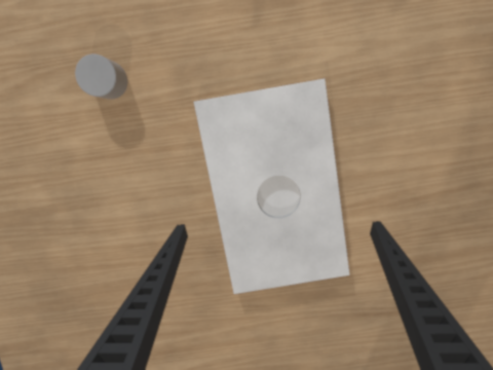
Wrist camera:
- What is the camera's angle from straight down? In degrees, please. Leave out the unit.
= 11
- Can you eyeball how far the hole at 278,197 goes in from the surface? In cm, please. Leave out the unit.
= 0.7
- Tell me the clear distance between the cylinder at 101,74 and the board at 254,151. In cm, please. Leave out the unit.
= 6.1
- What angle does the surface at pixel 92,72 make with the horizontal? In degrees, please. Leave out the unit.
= 0
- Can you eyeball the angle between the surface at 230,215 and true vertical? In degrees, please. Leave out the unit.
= 90
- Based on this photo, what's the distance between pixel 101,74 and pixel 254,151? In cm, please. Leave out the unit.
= 13.6
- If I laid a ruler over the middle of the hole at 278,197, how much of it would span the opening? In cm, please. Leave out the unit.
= 4.0
